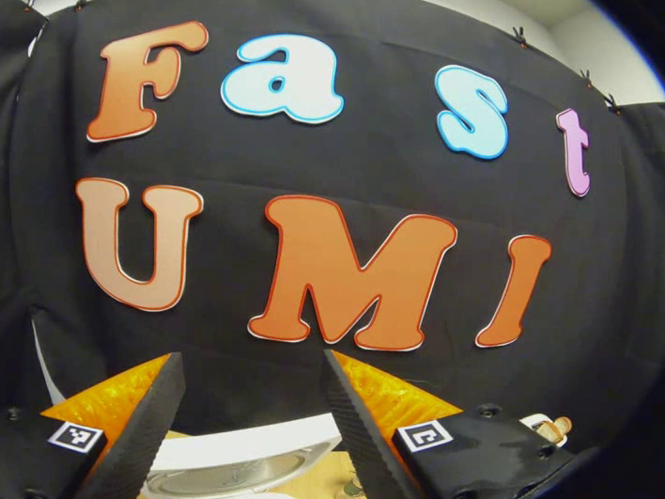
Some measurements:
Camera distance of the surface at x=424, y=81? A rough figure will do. It's about 49 cm away.
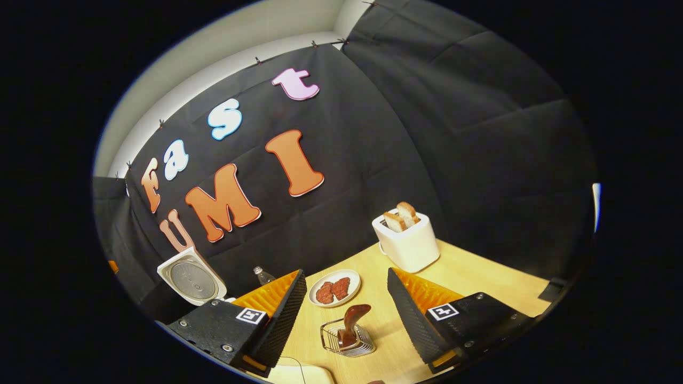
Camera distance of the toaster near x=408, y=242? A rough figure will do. It's about 36 cm away.
